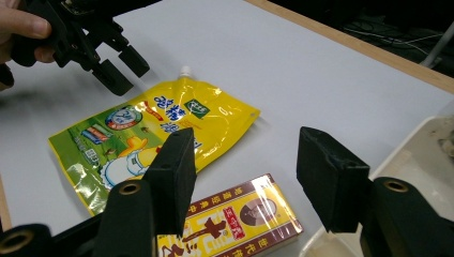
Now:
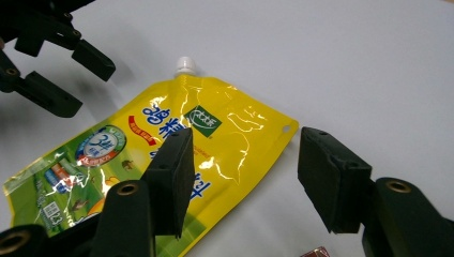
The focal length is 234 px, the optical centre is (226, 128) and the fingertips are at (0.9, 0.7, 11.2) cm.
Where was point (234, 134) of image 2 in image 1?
[218, 118]
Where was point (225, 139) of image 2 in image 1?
[212, 120]
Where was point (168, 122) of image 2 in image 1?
[172, 107]
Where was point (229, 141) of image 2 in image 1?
[215, 122]
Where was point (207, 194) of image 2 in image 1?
[200, 149]
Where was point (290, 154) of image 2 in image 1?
[254, 132]
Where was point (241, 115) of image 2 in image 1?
[223, 106]
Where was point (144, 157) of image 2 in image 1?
[156, 127]
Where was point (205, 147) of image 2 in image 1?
[198, 123]
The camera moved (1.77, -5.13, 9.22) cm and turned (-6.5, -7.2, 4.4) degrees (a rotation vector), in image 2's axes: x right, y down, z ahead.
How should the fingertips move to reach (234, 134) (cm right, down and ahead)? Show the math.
Same point in image 1: (218, 118)
Lens distortion: small
Corrected for the turn = (218, 118) rotated by (6.5, 7.2, -4.4) degrees = (246, 91)
Parallax in y = 91 - 134 = -43 px
Pixels from centre = 91 - 128 = -37 px
Depth = (focal length * move down - pixels from centre * move ahead) / parallax = (234 * (-5.13) - (-37) * 9.22) / (-43) = (-1200.42 - (-341.14)) / (-43) = -859.28 / (-43) = 20.0 cm
Right of the camera = (x - centre x) * depth / focal length = (234 - 226) * 20.0 / 234 = 0.7 cm
Down from the camera = (y - centre y) * depth / focal length = (134 - 128) * 20.0 / 234 = 0.5 cm
Offset = (right, down, depth) - fingertips = (0.7, 0.5, 20.0) - (0.9, 0.7, 11.2) = (-0.2, -0.2, 8.8) cm
Between the fingers? no
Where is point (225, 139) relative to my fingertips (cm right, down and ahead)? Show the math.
Same point in image 1: (212, 120)
Lens distortion: small
Corrected for the turn = (212, 120) rotated by (6.5, 7.2, -4.4) degrees = (240, 93)
Parallax in y = 93 - 139 = -46 px
Pixels from centre = 93 - 128 = -35 px
Depth = (focal length * move down - pixels from centre * move ahead) / parallax = (234 * (-5.13) - (-35) * 9.22) / (-46) = (-1200.42 - (-322.7)) / (-46) = -877.72 / (-46) = 19.1 cm
Right of the camera = (x - centre x) * depth / focal length = (225 - 226) * 19.1 / 234 = -0.1 cm
Down from the camera = (y - centre y) * depth / focal length = (139 - 128) * 19.1 / 234 = 0.9 cm
Offset = (right, down, depth) - fingertips = (-0.1, 0.9, 19.1) - (0.9, 0.7, 11.2) = (-1.0, 0.2, 7.9) cm
Between the fingers? no
